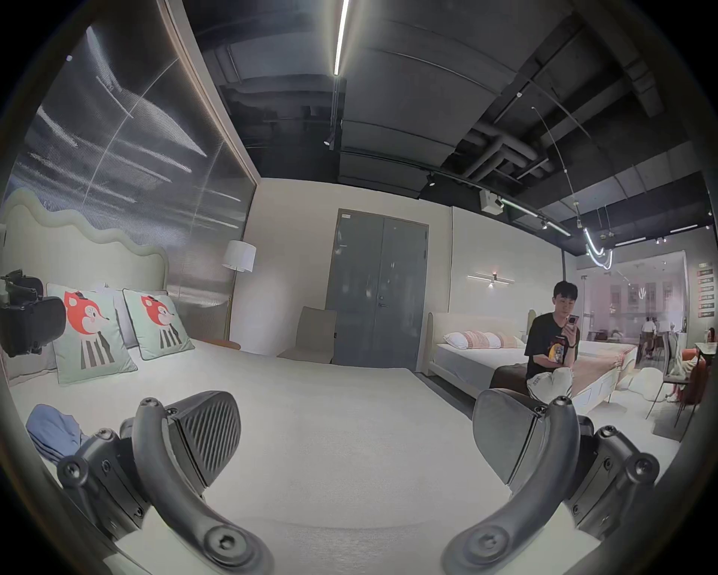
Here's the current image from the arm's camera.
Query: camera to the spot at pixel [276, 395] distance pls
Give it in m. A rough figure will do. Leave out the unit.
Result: 0.76
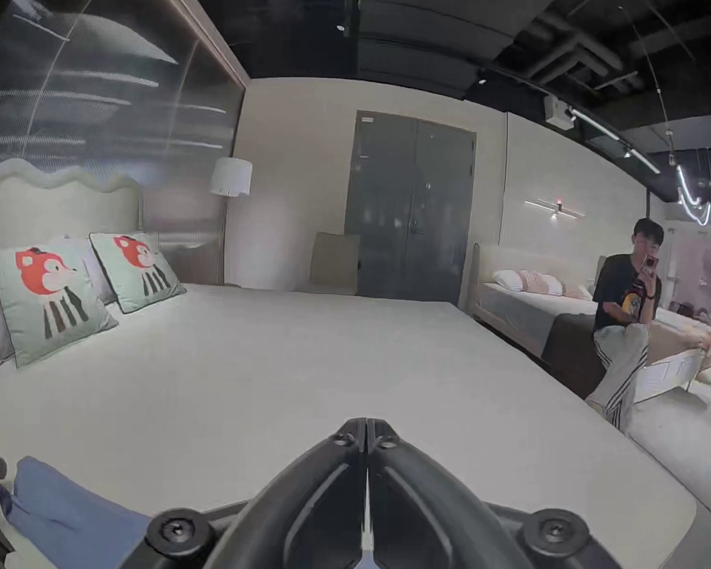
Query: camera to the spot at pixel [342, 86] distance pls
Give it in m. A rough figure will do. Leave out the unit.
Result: 2.64
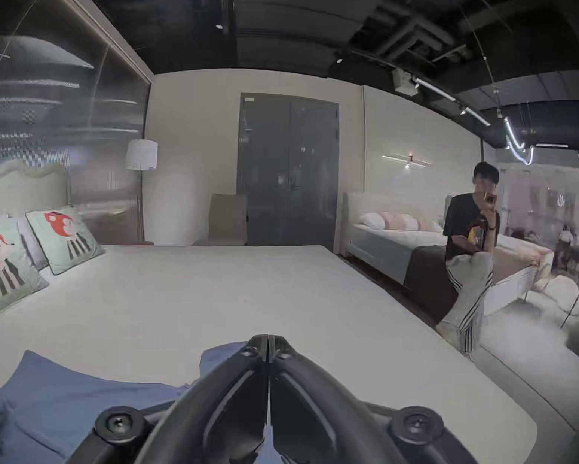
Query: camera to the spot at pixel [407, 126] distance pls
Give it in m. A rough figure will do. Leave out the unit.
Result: 3.10
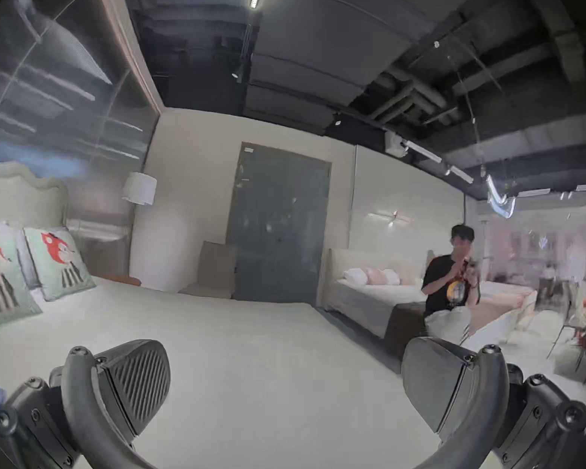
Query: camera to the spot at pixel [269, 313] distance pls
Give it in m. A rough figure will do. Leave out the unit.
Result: 1.18
